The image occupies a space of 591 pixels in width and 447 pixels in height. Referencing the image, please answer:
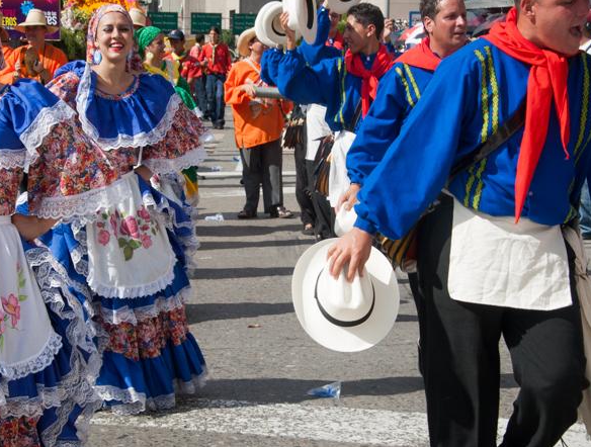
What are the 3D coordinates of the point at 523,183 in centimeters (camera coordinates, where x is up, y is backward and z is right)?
(12, -385, 71)

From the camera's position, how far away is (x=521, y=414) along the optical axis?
4028mm

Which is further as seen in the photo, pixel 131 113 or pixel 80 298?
pixel 131 113

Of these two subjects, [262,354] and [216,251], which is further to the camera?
[216,251]

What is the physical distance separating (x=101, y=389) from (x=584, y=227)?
7344mm

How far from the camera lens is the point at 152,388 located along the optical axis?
6042 mm

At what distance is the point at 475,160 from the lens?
13.0 ft

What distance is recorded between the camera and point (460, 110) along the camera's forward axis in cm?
389

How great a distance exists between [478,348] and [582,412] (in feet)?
1.47

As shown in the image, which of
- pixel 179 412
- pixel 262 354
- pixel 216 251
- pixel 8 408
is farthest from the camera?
pixel 216 251

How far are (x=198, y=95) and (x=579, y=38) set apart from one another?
25.6 metres

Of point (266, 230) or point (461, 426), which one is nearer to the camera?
point (461, 426)

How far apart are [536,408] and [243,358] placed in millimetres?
3491

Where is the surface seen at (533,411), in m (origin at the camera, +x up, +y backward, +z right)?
(-0.61, -3.97, 0.77)

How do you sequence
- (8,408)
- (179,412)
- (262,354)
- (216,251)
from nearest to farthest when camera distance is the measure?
1. (8,408)
2. (179,412)
3. (262,354)
4. (216,251)

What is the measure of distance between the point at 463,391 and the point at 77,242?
8.74 ft

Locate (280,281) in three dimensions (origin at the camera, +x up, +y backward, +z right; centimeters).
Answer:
(-48, -996, -12)

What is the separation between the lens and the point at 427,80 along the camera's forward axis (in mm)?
4879

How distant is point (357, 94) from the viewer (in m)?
6.87

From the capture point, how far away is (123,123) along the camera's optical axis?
6.21 meters

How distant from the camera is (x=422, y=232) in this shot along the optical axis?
4184 millimetres

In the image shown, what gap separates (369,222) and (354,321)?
340 mm

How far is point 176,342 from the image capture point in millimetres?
6240
